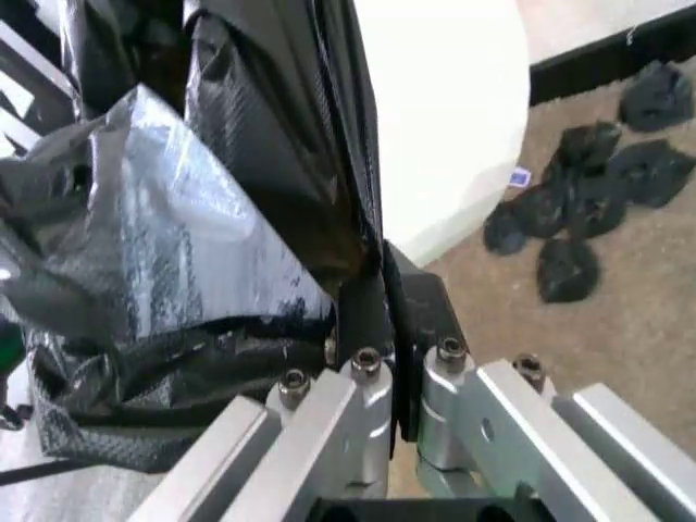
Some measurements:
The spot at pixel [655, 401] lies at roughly 32 cm from the camera.
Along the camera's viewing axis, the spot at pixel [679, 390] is 31 cm out.
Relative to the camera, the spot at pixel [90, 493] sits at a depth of 85 cm.
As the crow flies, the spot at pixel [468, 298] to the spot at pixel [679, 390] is 21 cm.
